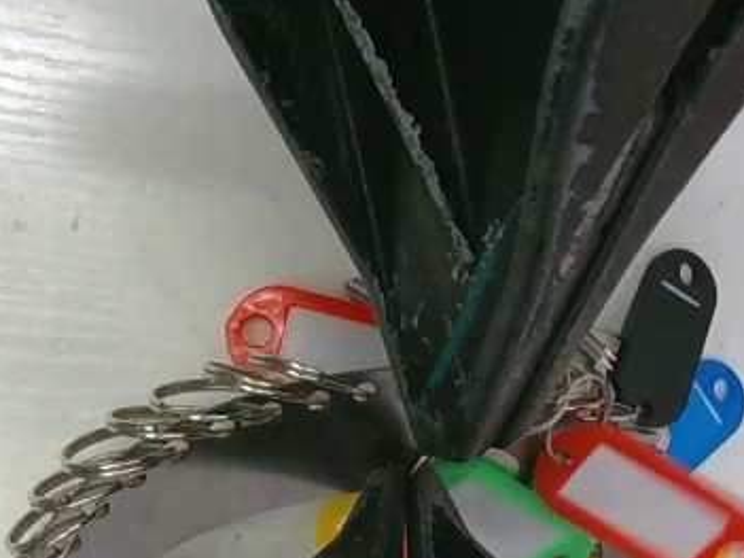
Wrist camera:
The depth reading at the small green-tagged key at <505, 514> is 166 millimeters.
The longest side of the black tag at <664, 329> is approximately 43 millimeters.
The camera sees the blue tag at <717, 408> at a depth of 217 millimeters.
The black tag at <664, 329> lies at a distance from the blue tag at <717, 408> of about 28 millimeters.
